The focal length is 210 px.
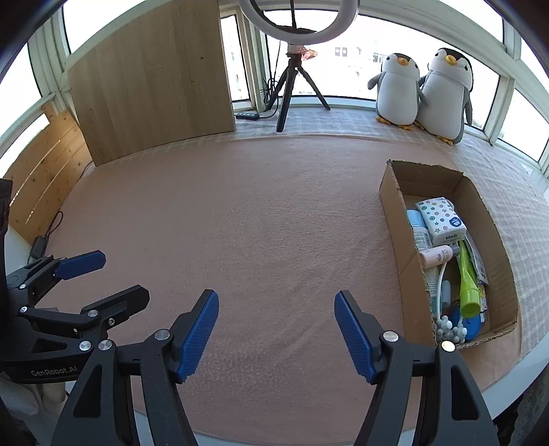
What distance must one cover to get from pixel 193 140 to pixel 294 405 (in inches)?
22.62

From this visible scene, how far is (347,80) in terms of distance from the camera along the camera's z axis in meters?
0.463

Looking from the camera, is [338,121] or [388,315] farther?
[338,121]

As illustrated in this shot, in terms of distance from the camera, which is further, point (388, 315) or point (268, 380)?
point (388, 315)

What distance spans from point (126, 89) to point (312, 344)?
0.690 metres

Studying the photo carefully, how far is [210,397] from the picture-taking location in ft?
0.580

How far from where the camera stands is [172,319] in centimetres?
23.2

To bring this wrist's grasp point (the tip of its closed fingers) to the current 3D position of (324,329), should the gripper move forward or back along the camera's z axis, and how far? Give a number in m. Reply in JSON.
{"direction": "forward", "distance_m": 0.083}

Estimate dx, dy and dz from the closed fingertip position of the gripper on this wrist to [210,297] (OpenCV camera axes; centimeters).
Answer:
(-3.6, -0.5, -2.4)

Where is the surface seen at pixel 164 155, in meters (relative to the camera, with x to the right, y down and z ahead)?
(-0.281, -0.207, 0.452)

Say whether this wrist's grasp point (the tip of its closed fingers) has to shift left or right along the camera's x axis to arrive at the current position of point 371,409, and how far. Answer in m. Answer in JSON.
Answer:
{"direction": "right", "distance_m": 0.027}

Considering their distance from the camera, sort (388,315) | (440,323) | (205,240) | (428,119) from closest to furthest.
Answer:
(440,323)
(388,315)
(205,240)
(428,119)

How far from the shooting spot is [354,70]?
436 mm

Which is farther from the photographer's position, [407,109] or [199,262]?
[407,109]

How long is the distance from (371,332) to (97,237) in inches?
19.04

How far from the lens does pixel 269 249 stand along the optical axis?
0.275 meters

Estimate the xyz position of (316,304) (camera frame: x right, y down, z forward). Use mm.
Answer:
(46, 75, 230)

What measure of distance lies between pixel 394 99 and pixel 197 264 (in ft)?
1.881

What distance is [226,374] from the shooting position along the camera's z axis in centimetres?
19.2

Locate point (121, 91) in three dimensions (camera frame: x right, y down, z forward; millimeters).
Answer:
(-418, -398, 351)

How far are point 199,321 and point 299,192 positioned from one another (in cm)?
27.4

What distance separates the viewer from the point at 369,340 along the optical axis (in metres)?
0.070

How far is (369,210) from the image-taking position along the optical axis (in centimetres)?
29.5

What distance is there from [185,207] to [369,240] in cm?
29.6

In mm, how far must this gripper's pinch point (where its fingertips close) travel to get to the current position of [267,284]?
122

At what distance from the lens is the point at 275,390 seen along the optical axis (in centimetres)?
18.0

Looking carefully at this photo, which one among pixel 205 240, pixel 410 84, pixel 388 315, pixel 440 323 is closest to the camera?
pixel 440 323
